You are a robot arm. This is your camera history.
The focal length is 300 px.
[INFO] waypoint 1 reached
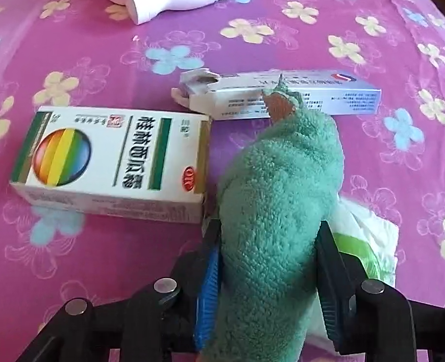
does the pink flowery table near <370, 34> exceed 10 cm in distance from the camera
yep
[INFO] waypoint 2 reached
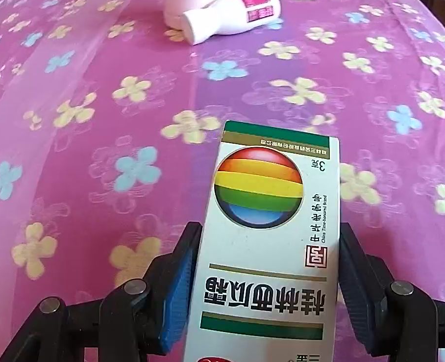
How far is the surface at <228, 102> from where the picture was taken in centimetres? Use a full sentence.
Relative to the camera, the surface at <228, 102> sits at a depth of 26.0 cm.
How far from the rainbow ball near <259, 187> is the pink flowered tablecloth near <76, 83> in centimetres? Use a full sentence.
The vector from the pink flowered tablecloth near <76, 83> to the rainbow ball near <259, 187> has a length of 26.1 cm.
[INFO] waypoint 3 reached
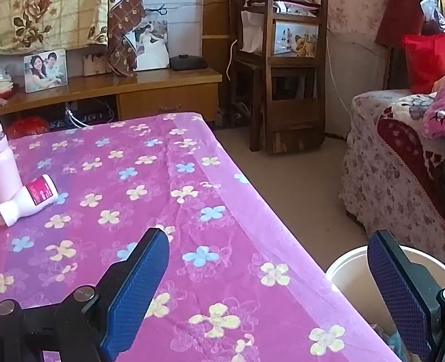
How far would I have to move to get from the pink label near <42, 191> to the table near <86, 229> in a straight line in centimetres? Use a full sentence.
The Euclidean distance from the pink label near <42, 191> to the table near <86, 229> measures 10.7 cm.
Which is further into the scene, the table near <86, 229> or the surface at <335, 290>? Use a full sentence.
Out of the table near <86, 229> and the surface at <335, 290>, the one further from the camera is the table near <86, 229>.
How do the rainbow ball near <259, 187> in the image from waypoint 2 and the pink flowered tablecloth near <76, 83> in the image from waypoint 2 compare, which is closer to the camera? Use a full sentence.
Of the rainbow ball near <259, 187> in the image from waypoint 2 and the pink flowered tablecloth near <76, 83> in the image from waypoint 2, the shallower in depth is the rainbow ball.
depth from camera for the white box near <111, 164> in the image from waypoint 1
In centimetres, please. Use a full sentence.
From the lens, the white box near <111, 164> in the image from waypoint 1 is about 13.7 cm away.
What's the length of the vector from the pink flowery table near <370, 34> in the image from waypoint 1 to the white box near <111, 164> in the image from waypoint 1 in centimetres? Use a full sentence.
Between the pink flowery table near <370, 34> in the image from waypoint 1 and the white box near <111, 164> in the image from waypoint 1, the distance is 27.8 cm.
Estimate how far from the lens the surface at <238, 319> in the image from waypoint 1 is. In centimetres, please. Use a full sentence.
The camera is separated from the surface at <238, 319> in the image from waypoint 1 by 9.4 cm.
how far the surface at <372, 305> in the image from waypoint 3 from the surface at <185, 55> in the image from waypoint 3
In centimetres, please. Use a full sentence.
The distance of the surface at <372, 305> in the image from waypoint 3 from the surface at <185, 55> in the image from waypoint 3 is about 164.8 cm.
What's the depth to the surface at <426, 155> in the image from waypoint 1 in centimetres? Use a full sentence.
Relative to the camera, the surface at <426, 155> in the image from waypoint 1 sits at a depth of 19.0 cm.
